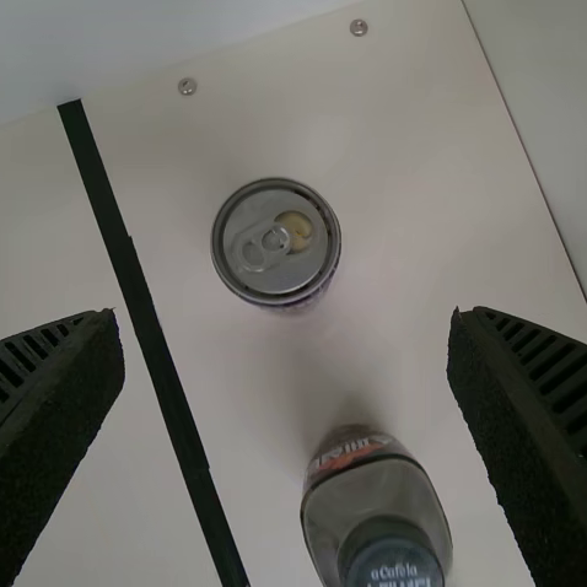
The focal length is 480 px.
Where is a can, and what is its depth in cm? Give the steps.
Pixel: (276, 231)
Opposite edges: (276, 178), (276, 308)
Size in the image = 308 - 178 = 130 px
Real size: about 5.5 cm
Depth = focal length * real size / size in the image = 480 * 5.5 / 130 = 20.3 cm
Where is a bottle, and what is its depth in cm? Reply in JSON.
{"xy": [372, 516], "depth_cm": 19.7}
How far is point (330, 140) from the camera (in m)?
0.36
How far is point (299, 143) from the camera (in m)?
0.36
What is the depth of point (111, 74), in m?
0.35
